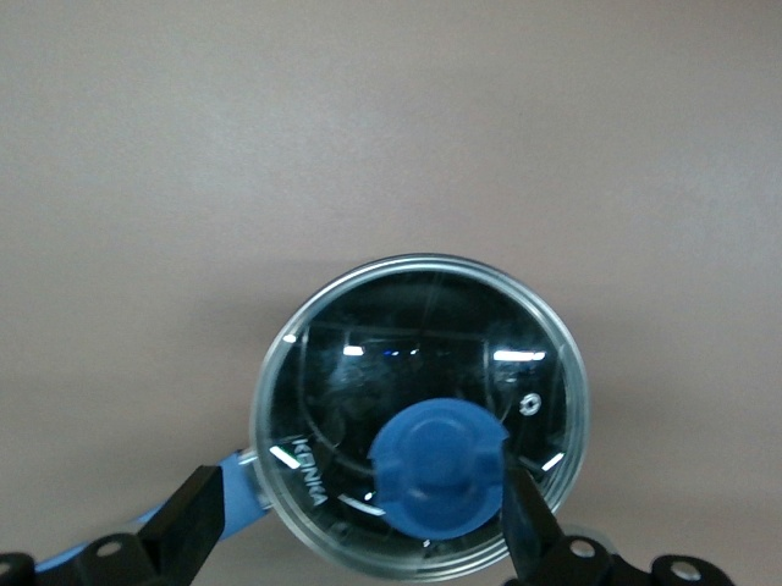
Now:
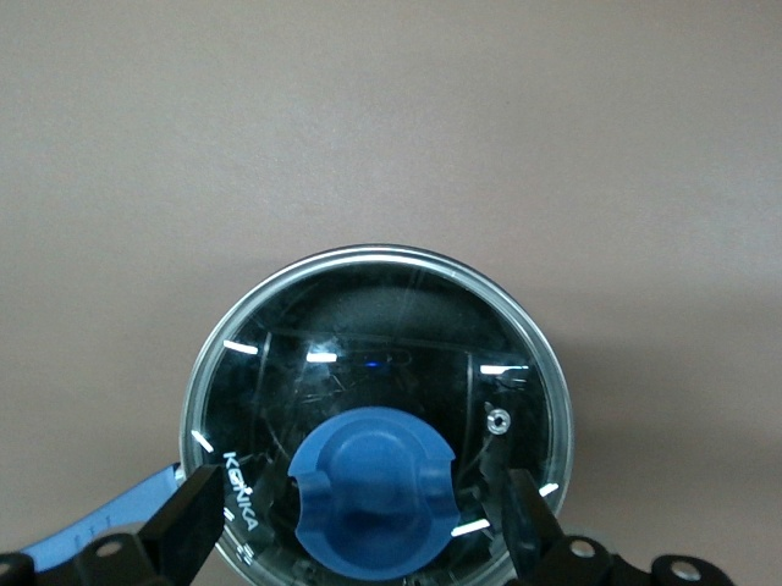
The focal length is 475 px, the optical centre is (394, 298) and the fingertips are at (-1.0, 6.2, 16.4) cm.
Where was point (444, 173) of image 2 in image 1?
[462, 179]
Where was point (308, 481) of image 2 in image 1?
[386, 462]
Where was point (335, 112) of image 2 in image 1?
[362, 122]
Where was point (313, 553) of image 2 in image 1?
[391, 519]
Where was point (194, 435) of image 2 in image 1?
[265, 424]
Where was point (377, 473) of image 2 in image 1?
[439, 452]
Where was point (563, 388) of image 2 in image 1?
[584, 373]
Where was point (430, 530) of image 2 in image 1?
[486, 496]
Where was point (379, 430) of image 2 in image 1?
[440, 417]
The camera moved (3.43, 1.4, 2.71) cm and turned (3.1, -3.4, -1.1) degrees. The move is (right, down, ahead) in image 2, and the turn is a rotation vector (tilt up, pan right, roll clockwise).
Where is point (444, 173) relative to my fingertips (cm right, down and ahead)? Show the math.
Same point in image 1: (462, 179)
Lens distortion: small
Without the rotation = (462, 179) rotated by (-3.1, 3.4, 1.1) degrees = (492, 206)
Shift in x = 492 - 444 = 48 px
Pixels from centre = 492 - 394 = 98 px
Depth = (focal length * move right - pixels from centre * move ahead) / shift = (475 * 3.43 - 98 * 2.71) / 48 = (1629.25 - 265.58) / 48 = 1363.67 / 48 = 28.4 cm
Right of the camera = (x - centre x) * depth / focal length = (444 - 394) * 28.4 / 475 = 3.0 cm
Down from the camera = (y - centre y) * depth / focal length = (173 - 298) * 28.4 / 475 = -7.5 cm
From the fingertips = (right, down, depth) - fingertips = (3.0, -7.5, 28.4) - (-1.0, 6.2, 16.4) = (4.0, -13.7, 12.0) cm
Would the fingertips close on that exact spot? no
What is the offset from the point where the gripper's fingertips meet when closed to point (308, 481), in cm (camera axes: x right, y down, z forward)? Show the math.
Same point in image 1: (386, 462)
Lens distortion: small
Without the rotation = (386, 462) rotated by (-3.1, 3.4, 1.1) degrees = (411, 492)
Shift in x = 411 - 308 = 103 px
Pixels from centre = 411 - 394 = 17 px
Depth = (focal length * move right - pixels from centre * move ahead) / shift = (475 * 3.43 - 17 * 2.71) / 103 = (1629.25 - 46.07) / 103 = 1583.18 / 103 = 15.4 cm
Right of the camera = (x - centre x) * depth / focal length = (308 - 394) * 15.4 / 475 = -2.8 cm
Down from the camera = (y - centre y) * depth / focal length = (481 - 298) * 15.4 / 475 = 5.9 cm
From the fingertips = (right, down, depth) - fingertips = (-2.8, 5.9, 15.4) - (-1.0, 6.2, 16.4) = (-1.8, -0.3, -1.0) cm
Would the fingertips close on that exact spot? yes
